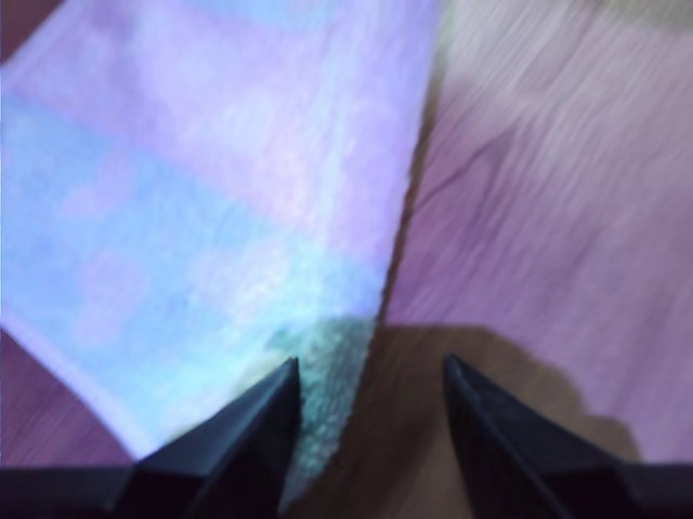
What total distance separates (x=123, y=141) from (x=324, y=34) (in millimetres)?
94

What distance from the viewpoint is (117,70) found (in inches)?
8.92

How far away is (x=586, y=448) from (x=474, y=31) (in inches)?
6.53

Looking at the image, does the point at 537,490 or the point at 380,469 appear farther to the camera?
the point at 380,469

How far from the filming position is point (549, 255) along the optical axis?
14.7 cm

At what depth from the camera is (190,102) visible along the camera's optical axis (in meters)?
0.205

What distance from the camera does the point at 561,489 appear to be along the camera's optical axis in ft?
0.229

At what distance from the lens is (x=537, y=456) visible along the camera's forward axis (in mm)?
81

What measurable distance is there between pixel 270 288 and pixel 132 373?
51 mm

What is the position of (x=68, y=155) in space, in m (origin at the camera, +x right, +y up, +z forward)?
(-0.121, 0.047, 0.208)

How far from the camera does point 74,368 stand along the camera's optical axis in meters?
0.164

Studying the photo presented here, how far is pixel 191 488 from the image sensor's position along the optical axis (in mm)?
71

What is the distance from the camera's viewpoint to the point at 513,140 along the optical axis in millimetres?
168

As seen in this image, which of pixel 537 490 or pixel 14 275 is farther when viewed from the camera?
pixel 14 275

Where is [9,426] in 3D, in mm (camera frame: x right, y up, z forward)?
(-114, -53, 162)

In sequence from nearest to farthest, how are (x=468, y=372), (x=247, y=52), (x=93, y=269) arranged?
(x=468, y=372) < (x=93, y=269) < (x=247, y=52)

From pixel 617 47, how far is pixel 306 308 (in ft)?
0.473

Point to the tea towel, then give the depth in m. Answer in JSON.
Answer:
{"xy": [217, 195], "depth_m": 0.181}
